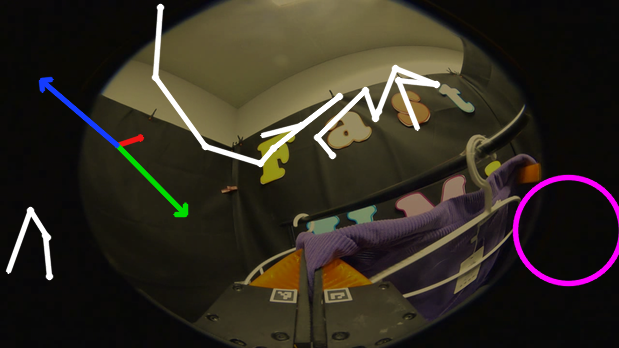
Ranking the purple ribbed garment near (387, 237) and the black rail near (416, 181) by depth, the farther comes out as the black rail.
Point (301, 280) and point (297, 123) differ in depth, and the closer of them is point (301, 280).
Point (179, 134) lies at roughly 77.3 cm from the camera.
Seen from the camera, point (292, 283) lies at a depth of 7.7 cm.
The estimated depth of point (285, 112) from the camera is 112.8 cm.
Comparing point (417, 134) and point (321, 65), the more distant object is point (321, 65).
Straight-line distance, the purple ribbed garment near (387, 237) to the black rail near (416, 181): 9.1 cm.
